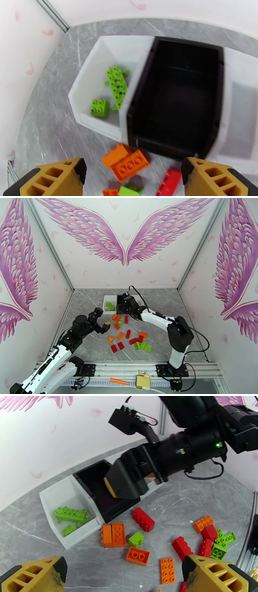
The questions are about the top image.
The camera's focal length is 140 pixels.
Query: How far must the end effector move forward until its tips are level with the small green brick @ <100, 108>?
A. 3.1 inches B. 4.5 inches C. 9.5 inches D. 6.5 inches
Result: D
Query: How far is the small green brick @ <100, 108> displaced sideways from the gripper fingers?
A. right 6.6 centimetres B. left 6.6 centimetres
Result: B
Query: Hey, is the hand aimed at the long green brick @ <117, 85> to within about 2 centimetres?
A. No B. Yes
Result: A
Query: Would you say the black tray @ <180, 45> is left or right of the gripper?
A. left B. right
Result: B
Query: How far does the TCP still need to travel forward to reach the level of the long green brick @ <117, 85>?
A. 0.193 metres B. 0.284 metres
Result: A
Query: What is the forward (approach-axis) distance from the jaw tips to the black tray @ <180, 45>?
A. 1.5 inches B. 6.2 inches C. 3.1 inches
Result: B
